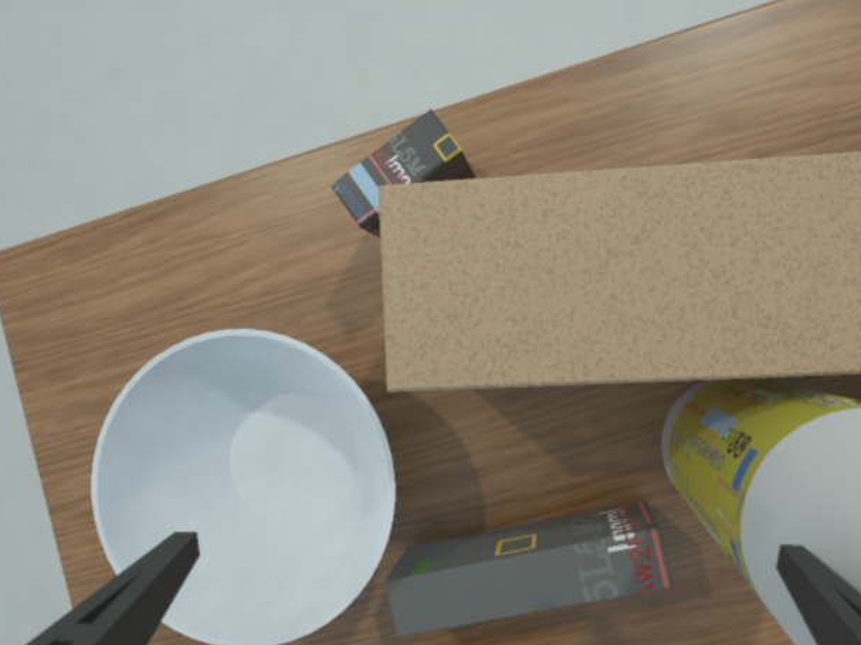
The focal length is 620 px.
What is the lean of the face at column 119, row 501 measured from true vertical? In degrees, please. about 23 deg
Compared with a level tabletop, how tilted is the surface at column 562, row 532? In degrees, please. about 90 deg
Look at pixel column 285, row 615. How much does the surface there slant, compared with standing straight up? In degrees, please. about 24 deg
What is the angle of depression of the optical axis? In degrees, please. about 79 deg
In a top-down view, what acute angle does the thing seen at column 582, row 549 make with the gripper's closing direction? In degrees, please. about 14 deg
